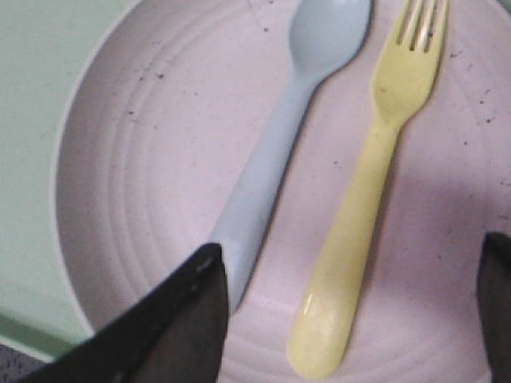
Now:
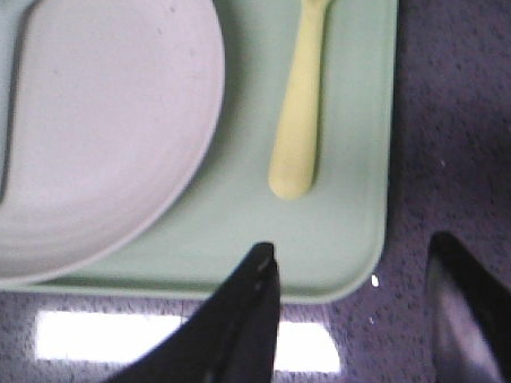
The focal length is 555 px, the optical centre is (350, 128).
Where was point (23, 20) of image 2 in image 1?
[314, 92]
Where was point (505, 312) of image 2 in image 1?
on the gripper
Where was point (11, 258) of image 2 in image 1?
out of view
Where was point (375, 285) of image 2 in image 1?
out of view
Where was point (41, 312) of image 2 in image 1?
out of view
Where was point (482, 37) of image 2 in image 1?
out of view
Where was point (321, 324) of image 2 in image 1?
out of view
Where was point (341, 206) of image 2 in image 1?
out of view
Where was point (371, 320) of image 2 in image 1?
out of view
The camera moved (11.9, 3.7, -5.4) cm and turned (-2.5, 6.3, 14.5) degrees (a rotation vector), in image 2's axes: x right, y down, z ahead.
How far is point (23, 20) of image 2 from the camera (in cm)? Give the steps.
Same point in image 1: (314, 92)
Lens distortion: small
Without the rotation = (314, 92) rotated by (2.5, -6.3, -14.5) degrees = (241, 85)
Disparity in x = 241 − 23 = 218 px
Pixels from centre = 241 − 350 = -109 px
Depth = (focal length × move right − pixels from centre × move ahead) / disparity = (555 × 11.9 − (-109) × (-5.4)) / 218 = (6604.5 − 588.6) / 218 = 6015.9 / 218 = 27.6 cm
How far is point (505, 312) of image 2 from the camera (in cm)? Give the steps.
Same point in image 1: it moves with the camera, so can't triangulate
Depth ≈ 8.3 cm
